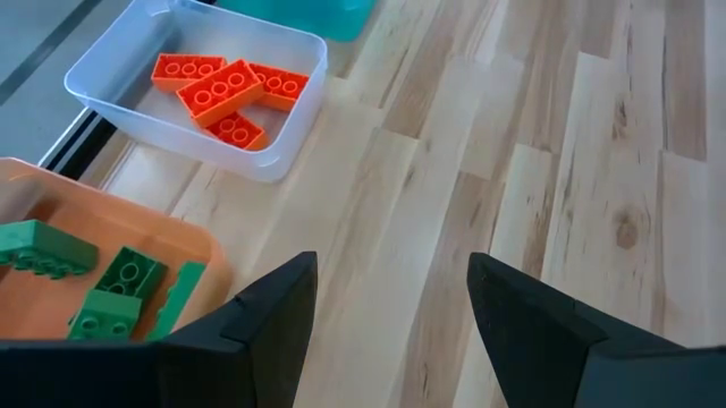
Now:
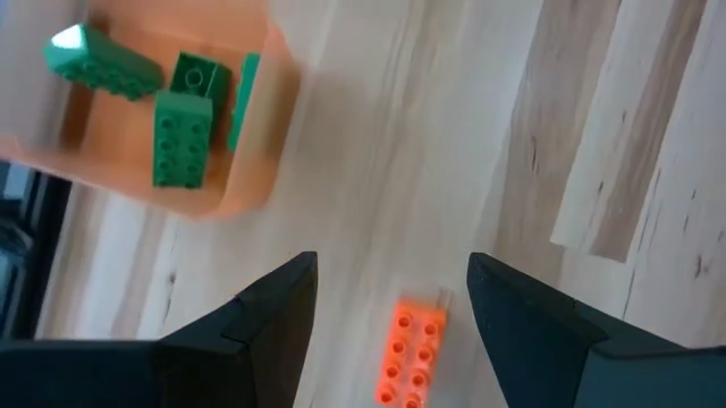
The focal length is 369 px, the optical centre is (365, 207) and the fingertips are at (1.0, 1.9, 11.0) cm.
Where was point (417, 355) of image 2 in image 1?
out of view
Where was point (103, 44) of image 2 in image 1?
[49, 237]
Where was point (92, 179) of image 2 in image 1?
out of view
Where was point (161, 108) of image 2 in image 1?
[87, 309]
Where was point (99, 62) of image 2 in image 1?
[37, 253]
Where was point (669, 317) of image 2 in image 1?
out of view
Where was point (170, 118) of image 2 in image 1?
[94, 319]
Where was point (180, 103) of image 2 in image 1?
[109, 305]
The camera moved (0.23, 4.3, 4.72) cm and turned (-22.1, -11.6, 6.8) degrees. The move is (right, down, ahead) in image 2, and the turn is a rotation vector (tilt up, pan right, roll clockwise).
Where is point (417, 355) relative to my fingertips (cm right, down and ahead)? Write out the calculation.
Same point in image 1: out of view, so can't triangulate
Depth by eye: about 22.1 cm
Right of the camera = (x - centre x) * depth / focal length = (417 - 365) * 22.1 / 369 = 3.1 cm
Down from the camera = (y - centre y) * depth / focal length = (355 - 207) * 22.1 / 369 = 8.9 cm
From the fingertips = (right, down, depth) - fingertips = (3.1, 8.9, 22.1) - (1.0, 1.9, 11.0) = (2.1, 7.0, 11.1) cm
Would closing now pinch that exact spot? no
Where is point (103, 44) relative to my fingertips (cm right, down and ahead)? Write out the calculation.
Same point in image 1: (49, 237)
Lens distortion: small
Corrected for the turn = (49, 237) rotated by (22.1, 11.6, -6.8) degrees = (152, 127)
Parallax in y = 127 - 44 = 83 px
Pixels from centre = 127 - 207 = -80 px
Depth = (focal length * move down - pixels from centre * move ahead) / parallax = (369 * 4.3 - (-80) * 4.72) / 83 = (1586.7 - (-377.6)) / 83 = 1964.3 / 83 = 23.7 cm
Right of the camera: about -17.1 cm
Down from the camera: about -10.6 cm
From the fingertips = (right, down, depth) - fingertips = (-17.1, -10.6, 23.7) - (1.0, 1.9, 11.0) = (-18.1, -12.5, 12.7) cm
Would closing now pinch that exact spot? no
